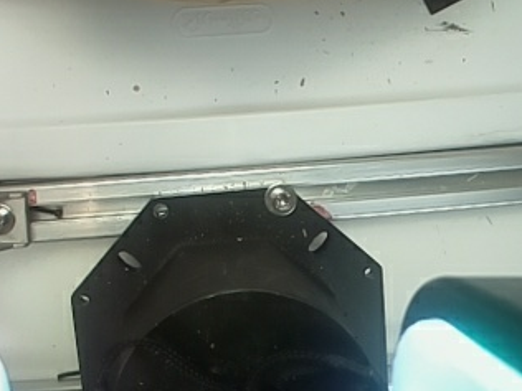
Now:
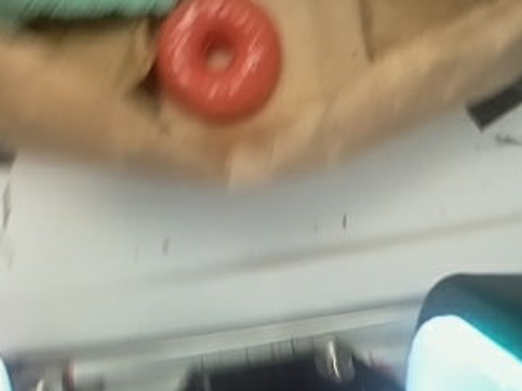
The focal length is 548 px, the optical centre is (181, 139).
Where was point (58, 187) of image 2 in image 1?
[38, 21]
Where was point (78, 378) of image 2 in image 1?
[40, 202]
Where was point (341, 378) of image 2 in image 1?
[288, 210]
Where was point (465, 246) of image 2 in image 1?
[404, 113]
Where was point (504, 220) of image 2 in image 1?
[441, 94]
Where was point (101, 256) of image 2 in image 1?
[74, 91]
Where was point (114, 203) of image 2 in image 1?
[92, 42]
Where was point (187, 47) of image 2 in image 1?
out of view
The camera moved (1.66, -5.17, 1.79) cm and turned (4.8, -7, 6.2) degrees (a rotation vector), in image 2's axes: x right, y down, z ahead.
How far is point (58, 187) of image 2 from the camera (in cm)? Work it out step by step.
Same point in image 1: (38, 21)
Lens distortion: small
With the camera's turn undone = (38, 21) rotated by (-4.8, 7, -6.2) degrees = (100, 82)
Parallax in y = 82 - 187 = -105 px
Pixels from centre = 82 - 139 = -57 px
Depth = (focal length * move down - pixels from centre * move ahead) / parallax = (548 * (-5.17) - (-57) * 1.79) / (-105) = (-2833.16 - (-102.03)) / (-105) = -2731.13 / (-105) = 26.0 cm
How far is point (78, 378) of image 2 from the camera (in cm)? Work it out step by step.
Same point in image 1: (40, 202)
Lens distortion: small
With the camera's turn undone = (40, 202) rotated by (-4.8, 7, -6.2) degrees = (118, 258)
Parallax in y = 258 - 378 = -120 px
Pixels from centre = 258 - 139 = 119 px
Depth = (focal length * move down - pixels from centre * move ahead) / parallax = (548 * (-5.17) - 119 * 1.79) / (-120) = (-2833.16 - 213.01) / (-120) = -3046.17 / (-120) = 25.4 cm
